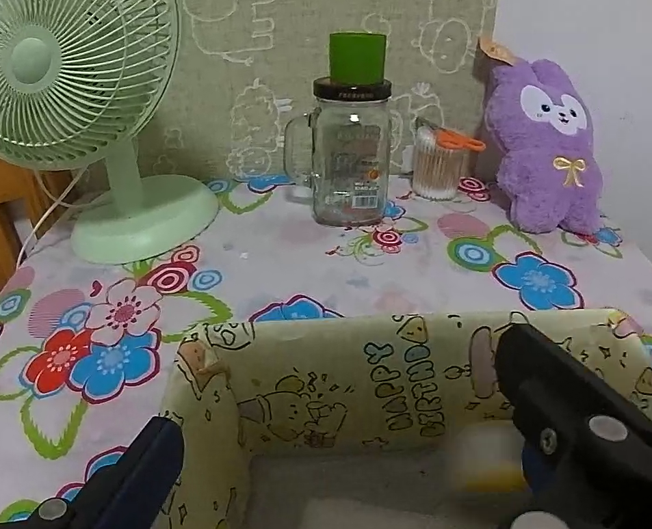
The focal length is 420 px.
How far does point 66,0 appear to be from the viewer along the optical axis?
0.678 feet

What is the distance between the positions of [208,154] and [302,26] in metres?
0.20

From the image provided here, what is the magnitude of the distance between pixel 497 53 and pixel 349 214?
0.27 metres

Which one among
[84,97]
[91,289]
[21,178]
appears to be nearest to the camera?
[84,97]

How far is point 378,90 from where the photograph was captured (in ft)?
1.15

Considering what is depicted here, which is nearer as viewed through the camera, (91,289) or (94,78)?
(94,78)

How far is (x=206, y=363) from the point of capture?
0.503ft

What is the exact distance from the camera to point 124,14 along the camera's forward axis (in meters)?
0.23

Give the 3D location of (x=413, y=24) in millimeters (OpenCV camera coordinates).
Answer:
(98, -286, 432)

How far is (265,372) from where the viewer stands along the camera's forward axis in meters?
0.16

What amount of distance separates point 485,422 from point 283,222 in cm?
29.7

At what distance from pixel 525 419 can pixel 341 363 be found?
0.10 meters

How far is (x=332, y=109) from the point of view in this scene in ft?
1.18

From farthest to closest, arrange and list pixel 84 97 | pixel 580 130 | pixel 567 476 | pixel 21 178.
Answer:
pixel 21 178 → pixel 580 130 → pixel 84 97 → pixel 567 476

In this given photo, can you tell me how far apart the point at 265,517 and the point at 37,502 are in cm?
14.5

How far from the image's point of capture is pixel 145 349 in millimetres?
282

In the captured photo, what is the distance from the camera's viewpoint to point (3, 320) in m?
0.31

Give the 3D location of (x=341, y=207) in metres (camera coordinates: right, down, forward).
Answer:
(0.014, -0.055, 0.404)

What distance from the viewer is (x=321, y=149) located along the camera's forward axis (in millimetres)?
382

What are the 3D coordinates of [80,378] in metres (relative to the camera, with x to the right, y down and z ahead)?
(-0.177, 0.077, 0.257)

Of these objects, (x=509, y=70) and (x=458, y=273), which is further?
(x=509, y=70)

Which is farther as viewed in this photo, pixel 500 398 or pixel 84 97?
pixel 84 97

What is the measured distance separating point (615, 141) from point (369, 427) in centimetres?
58.5
